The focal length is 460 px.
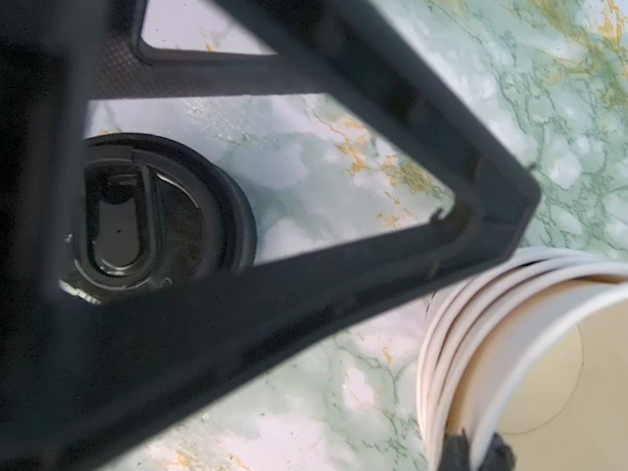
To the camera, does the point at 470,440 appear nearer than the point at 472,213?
No

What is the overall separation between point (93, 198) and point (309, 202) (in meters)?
0.098

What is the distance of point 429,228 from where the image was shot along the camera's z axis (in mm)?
69

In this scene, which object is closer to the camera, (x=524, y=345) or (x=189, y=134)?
(x=524, y=345)

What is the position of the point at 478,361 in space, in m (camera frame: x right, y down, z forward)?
(0.038, 0.028, 0.101)

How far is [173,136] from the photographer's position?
0.945 ft

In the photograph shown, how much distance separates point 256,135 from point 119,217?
86 millimetres

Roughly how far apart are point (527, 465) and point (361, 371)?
0.127 meters

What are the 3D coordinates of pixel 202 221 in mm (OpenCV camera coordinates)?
(-44, -6, 226)

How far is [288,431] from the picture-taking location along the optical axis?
0.279 metres

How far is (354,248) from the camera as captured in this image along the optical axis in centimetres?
6.8

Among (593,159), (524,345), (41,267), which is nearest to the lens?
(41,267)

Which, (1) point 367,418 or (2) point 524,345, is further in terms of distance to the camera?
(1) point 367,418

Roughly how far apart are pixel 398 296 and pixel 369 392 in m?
0.218

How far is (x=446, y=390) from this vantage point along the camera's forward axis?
4.38 inches

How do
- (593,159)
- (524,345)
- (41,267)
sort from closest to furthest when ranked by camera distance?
(41,267) → (524,345) → (593,159)

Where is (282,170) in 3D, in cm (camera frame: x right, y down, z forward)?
(-1.4, -3.6, 27.8)

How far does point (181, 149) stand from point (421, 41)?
141mm

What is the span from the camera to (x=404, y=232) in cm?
6.9

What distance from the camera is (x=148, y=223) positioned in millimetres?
223

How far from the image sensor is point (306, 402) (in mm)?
277

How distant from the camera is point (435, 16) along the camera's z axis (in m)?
0.260

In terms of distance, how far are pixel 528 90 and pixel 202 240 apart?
194 millimetres
